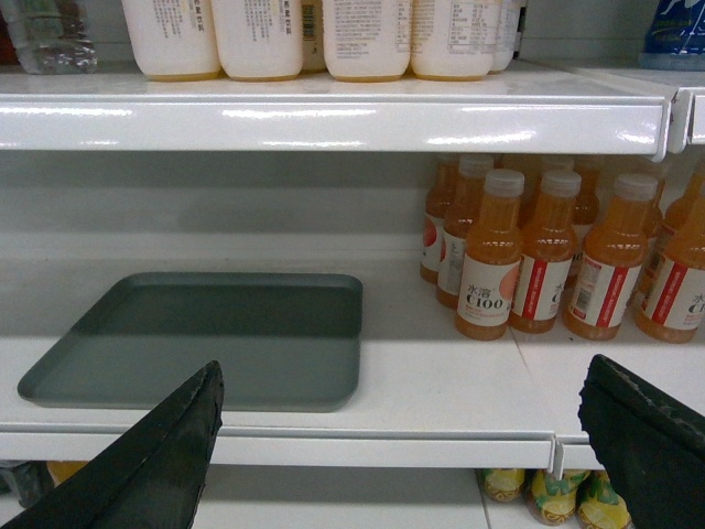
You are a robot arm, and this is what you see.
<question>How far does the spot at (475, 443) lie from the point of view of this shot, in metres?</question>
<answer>About 0.408 m.</answer>
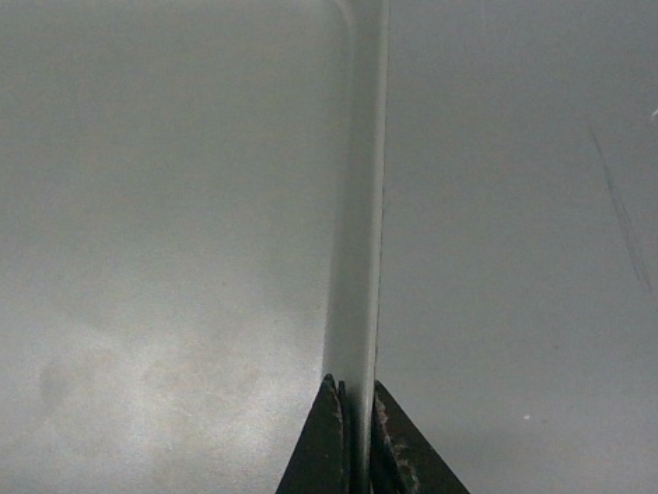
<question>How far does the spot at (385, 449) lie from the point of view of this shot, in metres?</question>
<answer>About 0.079 m.</answer>
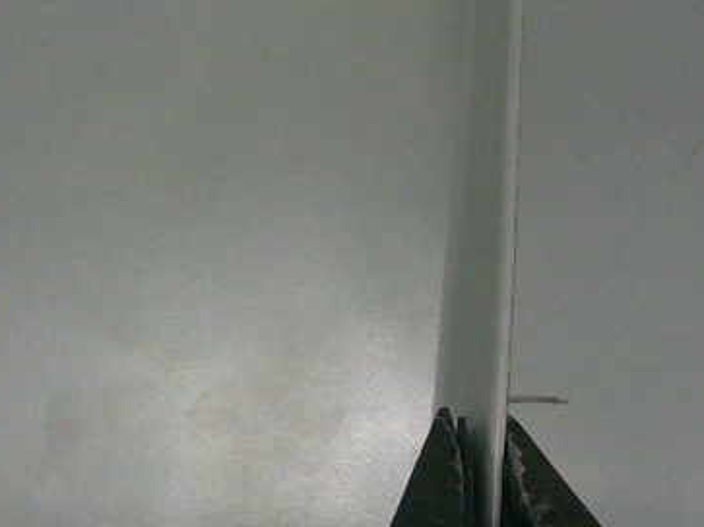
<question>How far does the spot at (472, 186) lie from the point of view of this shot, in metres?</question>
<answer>About 0.120 m.</answer>
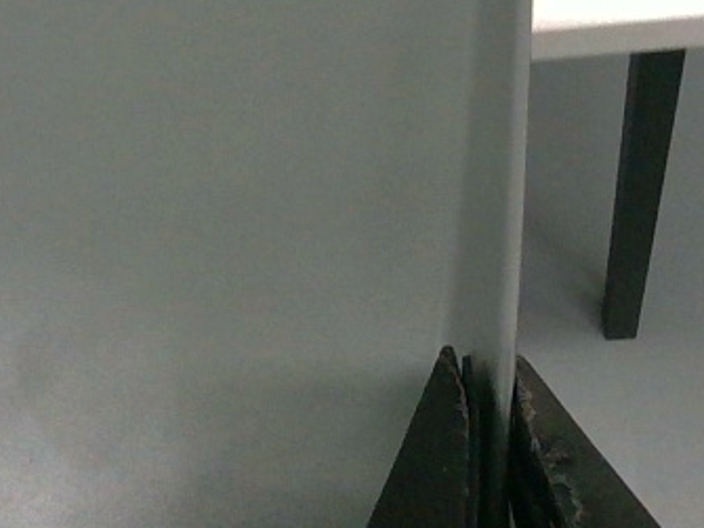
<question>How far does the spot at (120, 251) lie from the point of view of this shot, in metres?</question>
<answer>About 0.122 m.</answer>
